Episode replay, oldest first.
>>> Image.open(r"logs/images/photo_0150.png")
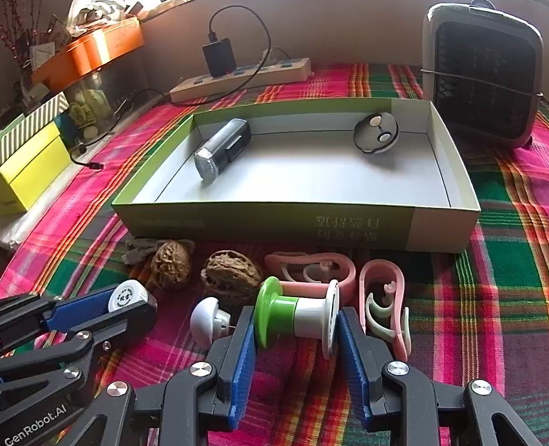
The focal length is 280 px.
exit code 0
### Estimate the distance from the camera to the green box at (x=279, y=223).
6.3 in.

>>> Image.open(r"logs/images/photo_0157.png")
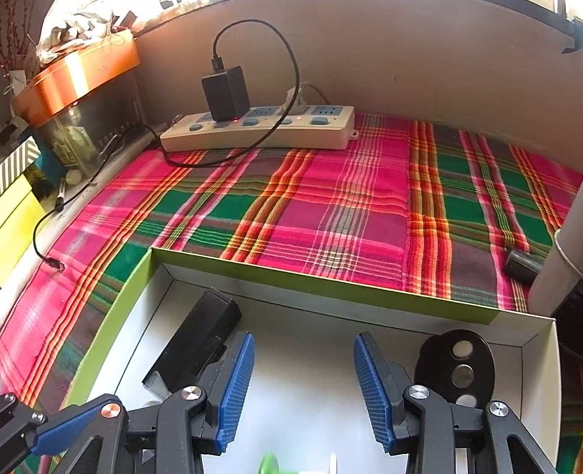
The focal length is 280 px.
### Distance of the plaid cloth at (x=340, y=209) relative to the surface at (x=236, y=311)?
4.6 in.

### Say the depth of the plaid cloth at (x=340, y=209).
8.5 in.

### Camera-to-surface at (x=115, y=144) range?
16.1 in.

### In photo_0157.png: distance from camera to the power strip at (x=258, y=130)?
11.7 in.

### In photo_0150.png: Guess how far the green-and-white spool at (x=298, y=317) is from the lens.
4.1 in.

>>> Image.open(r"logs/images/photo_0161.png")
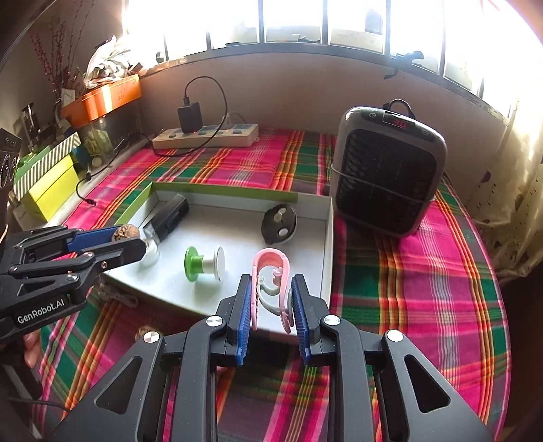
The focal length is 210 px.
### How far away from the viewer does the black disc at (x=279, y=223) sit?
8.3 in.

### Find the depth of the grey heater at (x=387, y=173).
6.8 in.

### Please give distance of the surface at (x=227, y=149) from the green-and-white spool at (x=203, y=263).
11.2 in.

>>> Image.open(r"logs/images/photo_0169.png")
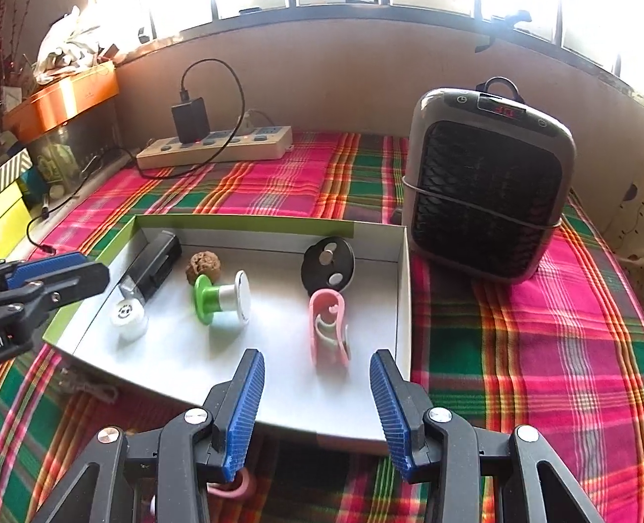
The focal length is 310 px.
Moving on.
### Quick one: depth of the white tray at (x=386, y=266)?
8.9 in.

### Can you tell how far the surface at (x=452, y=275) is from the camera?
8.6 in.

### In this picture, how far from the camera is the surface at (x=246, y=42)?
15.2 in.

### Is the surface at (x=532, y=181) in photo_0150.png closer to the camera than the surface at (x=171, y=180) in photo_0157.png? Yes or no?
Yes.

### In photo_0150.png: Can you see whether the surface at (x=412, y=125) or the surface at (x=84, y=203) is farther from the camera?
The surface at (x=84, y=203).

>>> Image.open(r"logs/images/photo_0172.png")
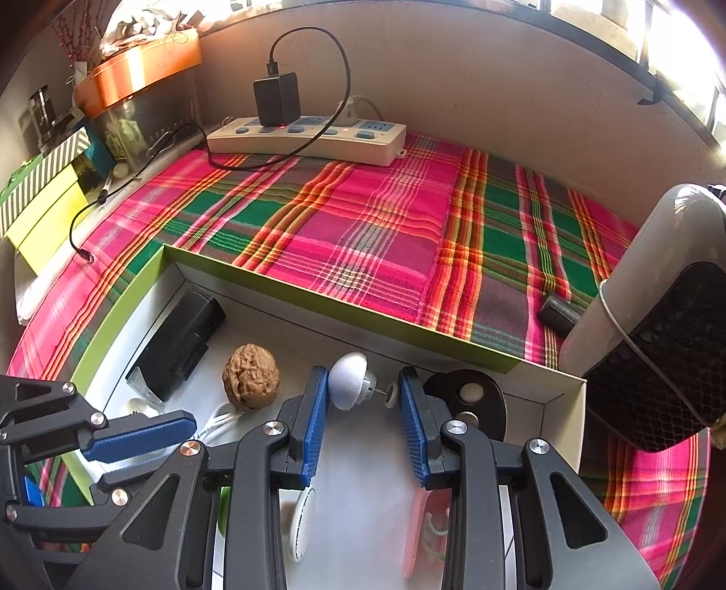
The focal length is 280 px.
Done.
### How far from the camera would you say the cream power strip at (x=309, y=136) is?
9.9 in.

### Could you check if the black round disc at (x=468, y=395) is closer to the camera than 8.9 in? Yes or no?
Yes.

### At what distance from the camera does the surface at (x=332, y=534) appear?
3.5 in.

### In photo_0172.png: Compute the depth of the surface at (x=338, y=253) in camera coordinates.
7.1 in.

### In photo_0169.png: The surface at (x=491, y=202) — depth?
6.7 in.

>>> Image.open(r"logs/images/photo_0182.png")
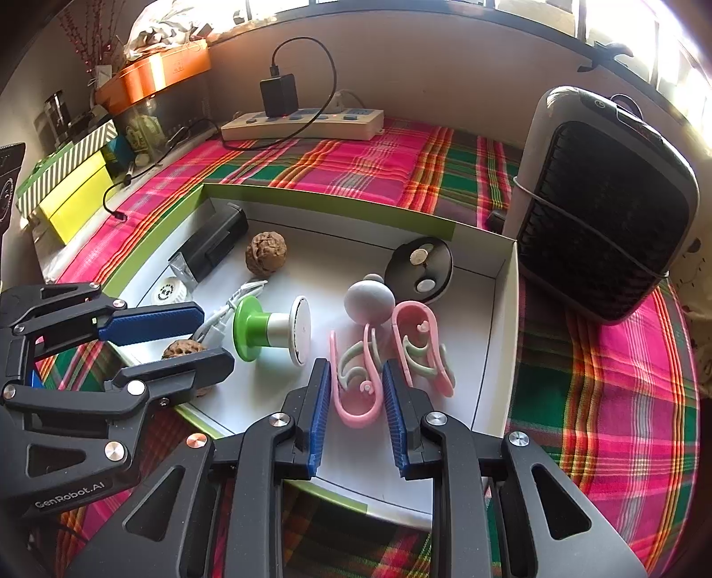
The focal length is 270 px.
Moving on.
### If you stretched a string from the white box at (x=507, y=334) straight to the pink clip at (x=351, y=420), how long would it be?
3.1 in.

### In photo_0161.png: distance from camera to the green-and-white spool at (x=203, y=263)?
6.9 in.

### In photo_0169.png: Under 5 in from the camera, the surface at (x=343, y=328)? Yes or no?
No.

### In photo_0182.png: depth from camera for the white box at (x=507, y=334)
4.3 in.

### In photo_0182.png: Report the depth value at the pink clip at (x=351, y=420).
4.1 in.

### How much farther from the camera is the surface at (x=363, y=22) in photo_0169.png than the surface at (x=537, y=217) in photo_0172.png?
4.8 in.

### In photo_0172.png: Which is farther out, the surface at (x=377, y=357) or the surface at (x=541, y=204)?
The surface at (x=541, y=204).

